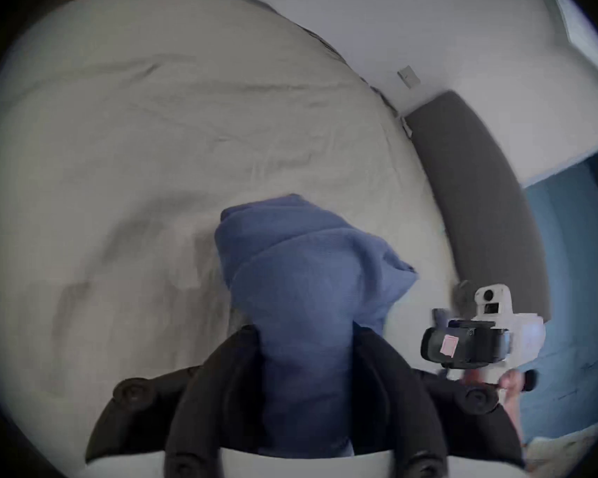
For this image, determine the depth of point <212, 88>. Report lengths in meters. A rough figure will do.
0.17 m.
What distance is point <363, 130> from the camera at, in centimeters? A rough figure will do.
43 cm.
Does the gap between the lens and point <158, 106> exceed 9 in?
No.
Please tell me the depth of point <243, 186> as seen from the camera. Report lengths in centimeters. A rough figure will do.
16 cm.
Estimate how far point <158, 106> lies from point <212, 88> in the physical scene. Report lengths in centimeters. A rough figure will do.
7 cm.
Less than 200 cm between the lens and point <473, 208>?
Yes.
